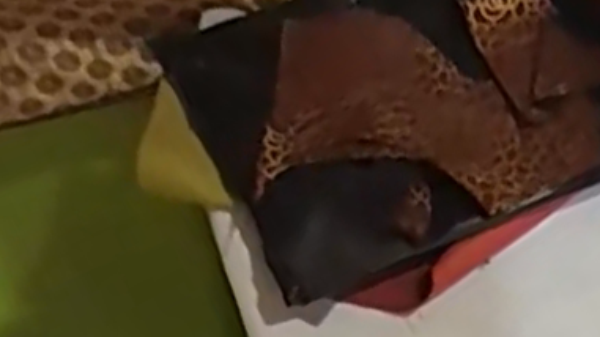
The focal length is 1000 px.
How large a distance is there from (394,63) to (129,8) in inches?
7.49

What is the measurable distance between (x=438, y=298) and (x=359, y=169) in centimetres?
8.3

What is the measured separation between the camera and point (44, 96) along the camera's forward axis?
0.707 metres

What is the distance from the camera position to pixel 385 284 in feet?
1.780

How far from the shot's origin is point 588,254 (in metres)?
0.547

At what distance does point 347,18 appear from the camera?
63.5cm

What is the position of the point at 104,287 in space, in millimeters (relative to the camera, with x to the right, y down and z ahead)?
(-182, 112, 965)

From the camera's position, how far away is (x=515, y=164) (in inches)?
21.80

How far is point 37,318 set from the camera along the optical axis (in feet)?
3.131

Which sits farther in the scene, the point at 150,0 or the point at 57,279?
the point at 57,279

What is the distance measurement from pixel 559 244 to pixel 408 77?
0.134 m

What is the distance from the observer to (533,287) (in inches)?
21.11

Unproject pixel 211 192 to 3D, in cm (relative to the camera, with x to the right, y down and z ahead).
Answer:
(-5.0, 1.4, 58.5)

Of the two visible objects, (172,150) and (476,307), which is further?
(172,150)

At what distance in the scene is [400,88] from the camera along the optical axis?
23.29 inches

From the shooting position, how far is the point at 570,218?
1.844 ft

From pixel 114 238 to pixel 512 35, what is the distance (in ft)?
1.449

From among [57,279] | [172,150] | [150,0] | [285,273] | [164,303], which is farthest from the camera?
[164,303]

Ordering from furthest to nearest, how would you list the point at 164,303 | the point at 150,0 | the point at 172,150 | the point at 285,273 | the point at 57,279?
the point at 164,303
the point at 57,279
the point at 150,0
the point at 172,150
the point at 285,273

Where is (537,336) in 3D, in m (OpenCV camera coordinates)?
(0.125, 0.088, 0.517)

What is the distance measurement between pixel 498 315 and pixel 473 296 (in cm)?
1.7

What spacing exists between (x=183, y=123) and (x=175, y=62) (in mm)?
68

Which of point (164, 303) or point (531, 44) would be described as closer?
point (531, 44)
